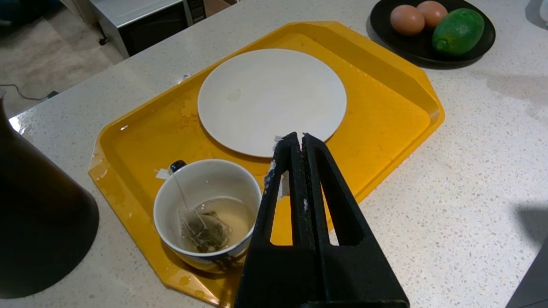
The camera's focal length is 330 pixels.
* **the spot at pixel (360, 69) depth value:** 516 mm
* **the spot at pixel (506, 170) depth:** 407 mm
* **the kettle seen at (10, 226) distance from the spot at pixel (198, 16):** 1795 mm
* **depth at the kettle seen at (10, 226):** 263 mm
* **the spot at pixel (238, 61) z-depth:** 496 mm
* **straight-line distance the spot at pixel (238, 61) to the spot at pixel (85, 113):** 235 mm
